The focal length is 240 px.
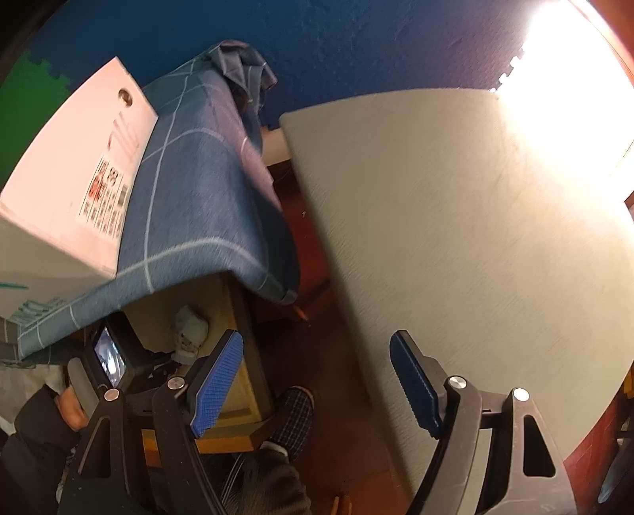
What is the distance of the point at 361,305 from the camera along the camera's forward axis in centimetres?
14.1

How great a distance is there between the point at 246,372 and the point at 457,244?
0.250m

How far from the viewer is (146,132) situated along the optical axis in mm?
196

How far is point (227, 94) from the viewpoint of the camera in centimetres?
27.3

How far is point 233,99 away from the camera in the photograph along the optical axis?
318 millimetres

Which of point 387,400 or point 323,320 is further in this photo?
point 323,320

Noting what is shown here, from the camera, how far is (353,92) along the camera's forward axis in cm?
45.7

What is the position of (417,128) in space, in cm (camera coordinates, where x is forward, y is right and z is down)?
(18.8, 9.7, -13.2)

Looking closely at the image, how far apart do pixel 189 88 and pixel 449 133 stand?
0.330m

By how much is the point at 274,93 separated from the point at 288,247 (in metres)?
0.375

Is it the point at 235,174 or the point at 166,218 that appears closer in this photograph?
the point at 166,218

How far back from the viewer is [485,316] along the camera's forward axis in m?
0.124

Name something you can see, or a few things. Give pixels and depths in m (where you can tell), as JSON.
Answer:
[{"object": "white cardboard box", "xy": [75, 190]}, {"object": "grey mat", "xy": [476, 238], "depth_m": 0.143}, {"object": "blue checked cloth", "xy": [198, 190], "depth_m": 0.159}]

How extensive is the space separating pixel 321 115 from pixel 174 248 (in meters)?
0.186

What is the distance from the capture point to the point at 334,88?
0.443m

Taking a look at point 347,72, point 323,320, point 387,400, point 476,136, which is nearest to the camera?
point 387,400

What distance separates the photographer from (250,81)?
33.1 centimetres

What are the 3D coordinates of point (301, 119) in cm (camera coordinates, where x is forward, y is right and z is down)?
(21.2, -1.4, -15.0)
